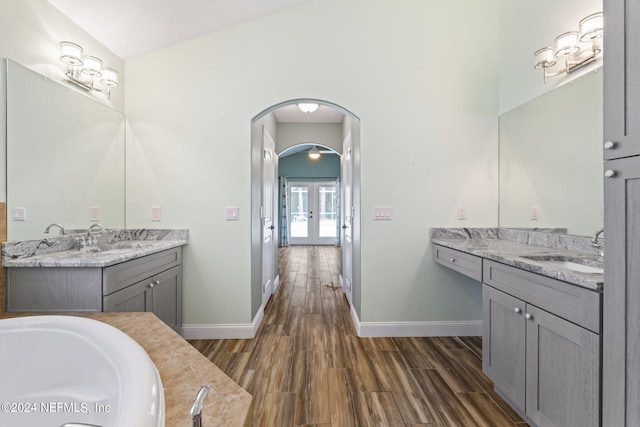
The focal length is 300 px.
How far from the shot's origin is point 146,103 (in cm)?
263

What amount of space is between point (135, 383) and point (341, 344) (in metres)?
2.02

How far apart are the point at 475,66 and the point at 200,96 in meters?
2.41

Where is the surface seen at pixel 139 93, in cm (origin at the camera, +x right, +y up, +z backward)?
(-156, 104, -264)

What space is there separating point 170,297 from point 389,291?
1816 mm

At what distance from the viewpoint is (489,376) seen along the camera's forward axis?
1.87m

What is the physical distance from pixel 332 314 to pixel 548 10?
10.4 ft

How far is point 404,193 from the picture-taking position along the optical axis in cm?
269

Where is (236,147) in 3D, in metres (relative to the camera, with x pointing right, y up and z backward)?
(-0.72, 0.57, -2.62)

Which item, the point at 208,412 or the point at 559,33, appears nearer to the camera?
the point at 208,412

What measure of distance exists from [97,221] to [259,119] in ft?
5.20

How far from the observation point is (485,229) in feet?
8.86

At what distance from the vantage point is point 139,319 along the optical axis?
1.41 metres

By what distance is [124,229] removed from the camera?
8.62ft

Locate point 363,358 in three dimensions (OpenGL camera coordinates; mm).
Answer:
(327, -1092, -2295)

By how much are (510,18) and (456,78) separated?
0.63 m

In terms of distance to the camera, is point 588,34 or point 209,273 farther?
point 209,273

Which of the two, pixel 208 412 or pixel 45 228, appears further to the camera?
pixel 45 228

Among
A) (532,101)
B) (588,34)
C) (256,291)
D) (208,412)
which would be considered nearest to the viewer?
(208,412)

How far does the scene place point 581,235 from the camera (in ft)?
6.40

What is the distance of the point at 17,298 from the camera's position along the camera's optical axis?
1636mm

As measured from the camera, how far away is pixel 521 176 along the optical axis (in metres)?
2.49

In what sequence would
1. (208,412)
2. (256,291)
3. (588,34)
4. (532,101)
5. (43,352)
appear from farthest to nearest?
(256,291) → (532,101) → (588,34) → (43,352) → (208,412)
